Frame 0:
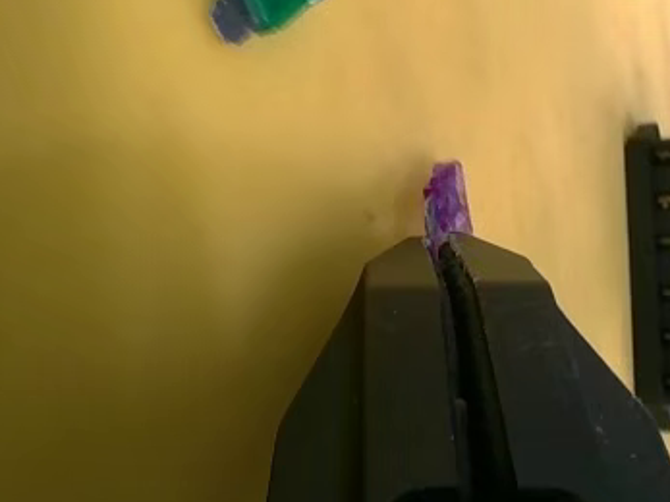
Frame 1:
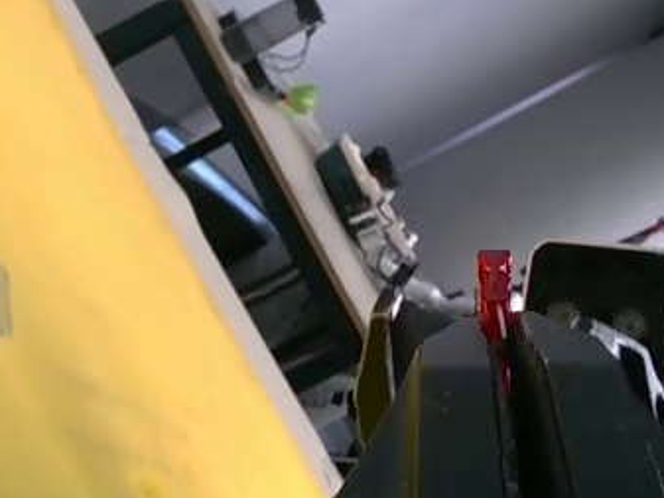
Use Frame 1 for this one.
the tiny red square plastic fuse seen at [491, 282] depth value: 10 centimetres
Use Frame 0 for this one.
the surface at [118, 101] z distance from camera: 7 centimetres
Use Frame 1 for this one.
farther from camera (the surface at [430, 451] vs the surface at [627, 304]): the surface at [627, 304]
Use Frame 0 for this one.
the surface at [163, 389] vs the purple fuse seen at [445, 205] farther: the purple fuse seen at [445, 205]
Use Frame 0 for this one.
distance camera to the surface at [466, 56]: 13 centimetres
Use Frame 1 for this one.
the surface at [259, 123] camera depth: 135 centimetres
